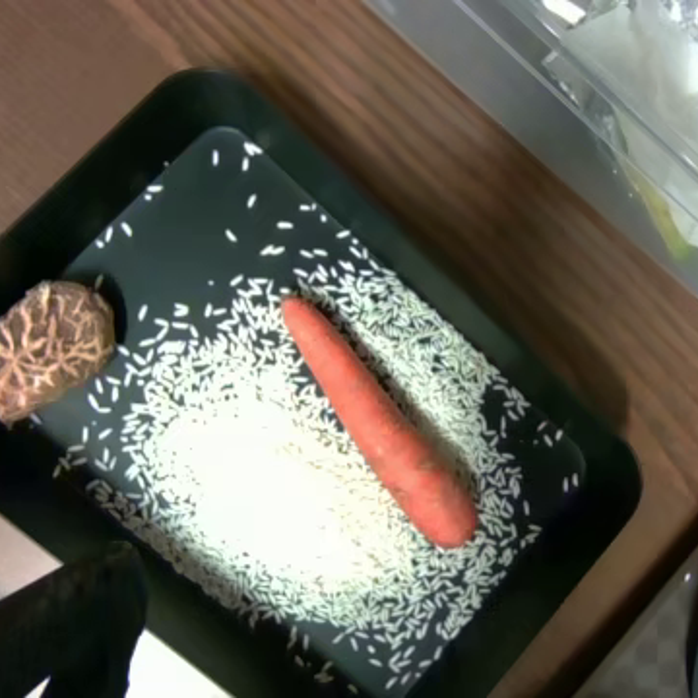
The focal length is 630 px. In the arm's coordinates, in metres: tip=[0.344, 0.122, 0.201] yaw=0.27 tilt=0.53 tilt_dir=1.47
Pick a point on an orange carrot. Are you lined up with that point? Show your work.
Orange carrot: at (412, 468)
Spot straight below the gripper: (351, 440)
Offset right in the picture ≈ 0.026 m
Offset up in the picture ≈ -0.011 m
Picture right, in the arm's axes = (cos(yaw), sin(yaw)) = (cos(0.27), sin(0.27)) = (0.964, 0.267)
Picture up, in the arm's axes = (-sin(yaw), cos(yaw)) = (-0.267, 0.964)
Move = offset right × picture right + offset up × picture up = 0.026 × (0.964, 0.267) + (-0.011) × (-0.267, 0.964) = (0.028, -0.004) m
Target = tip + move = (0.344, 0.122) + (0.028, -0.004) = (0.372, 0.118) m
Distance to move = √(0.028² + (-0.004)²) = 0.028 m
Lined up (within 0.02 m)? 0.028 ≥ 0.02, so no
